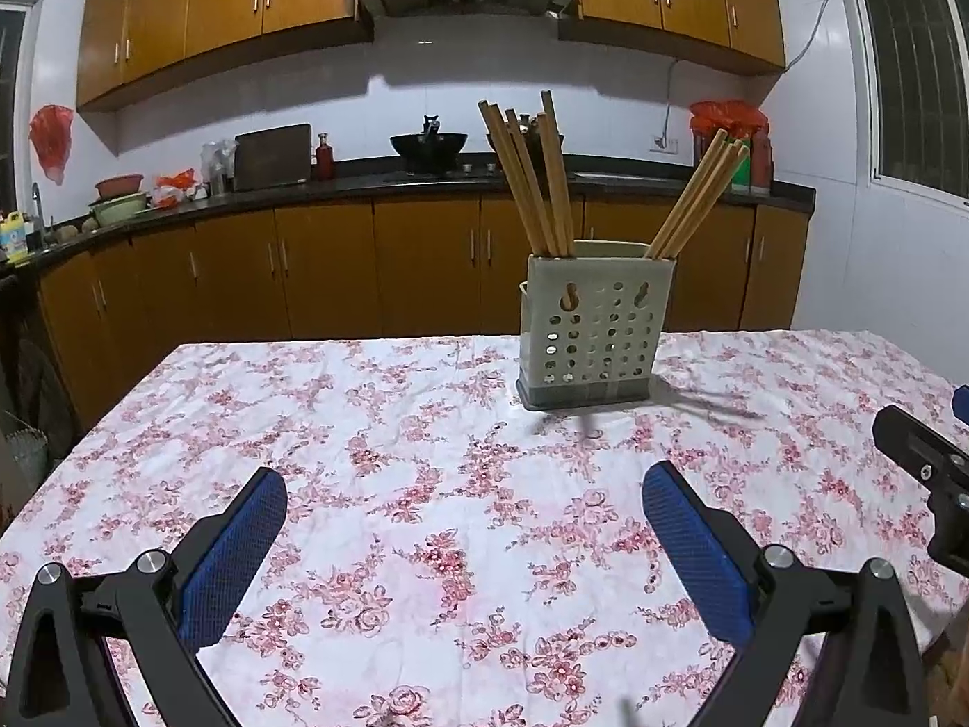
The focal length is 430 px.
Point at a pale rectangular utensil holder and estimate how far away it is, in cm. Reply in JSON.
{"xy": [588, 353], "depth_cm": 37.7}
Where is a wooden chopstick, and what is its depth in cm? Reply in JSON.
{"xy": [491, 115], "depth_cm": 27.0}
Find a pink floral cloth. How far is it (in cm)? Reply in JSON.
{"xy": [460, 607], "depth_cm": 20.9}
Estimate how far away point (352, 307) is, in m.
1.607
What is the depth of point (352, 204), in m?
1.452
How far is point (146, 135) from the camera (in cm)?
174.2
